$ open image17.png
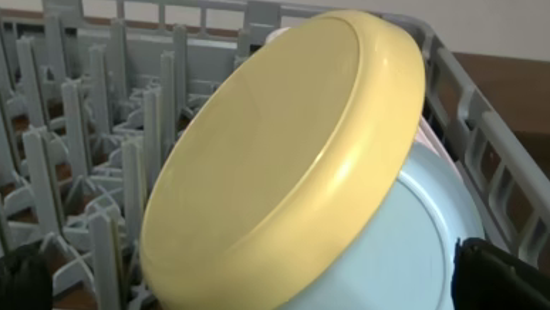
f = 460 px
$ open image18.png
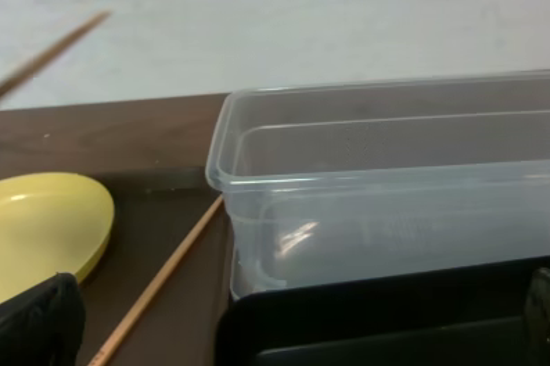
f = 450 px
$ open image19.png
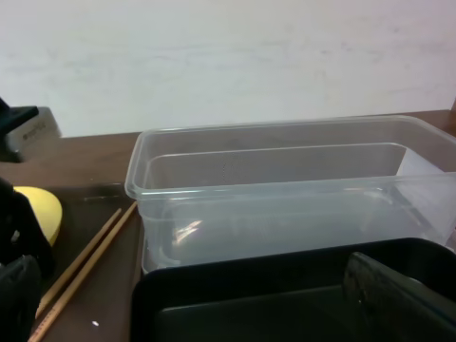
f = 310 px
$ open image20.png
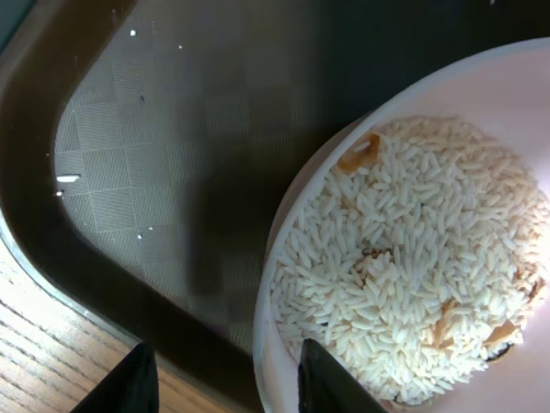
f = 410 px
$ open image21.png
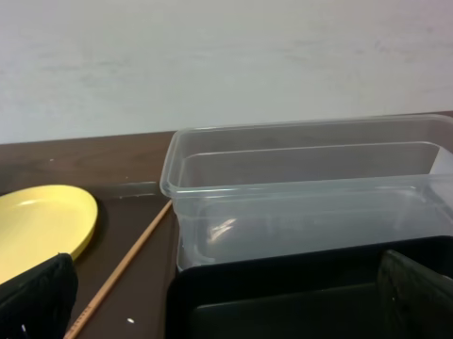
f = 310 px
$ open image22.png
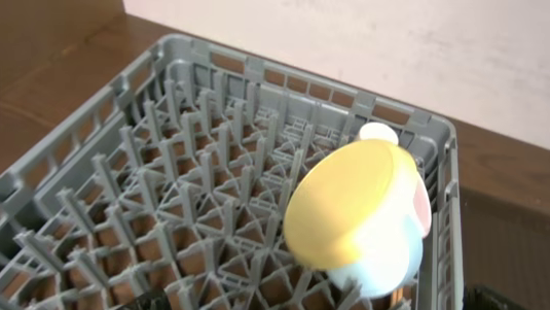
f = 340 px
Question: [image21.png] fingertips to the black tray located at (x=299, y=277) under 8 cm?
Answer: no

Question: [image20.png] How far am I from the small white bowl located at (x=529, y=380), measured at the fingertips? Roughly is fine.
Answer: 10 cm

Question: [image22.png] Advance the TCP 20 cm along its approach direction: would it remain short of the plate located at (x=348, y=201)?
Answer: yes

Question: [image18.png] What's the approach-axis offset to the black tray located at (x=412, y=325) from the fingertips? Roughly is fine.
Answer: 13 cm

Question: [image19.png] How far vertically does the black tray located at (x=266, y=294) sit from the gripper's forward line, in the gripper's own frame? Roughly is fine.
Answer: 14 cm down

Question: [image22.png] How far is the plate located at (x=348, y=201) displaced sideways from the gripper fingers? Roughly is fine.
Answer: 4 cm right

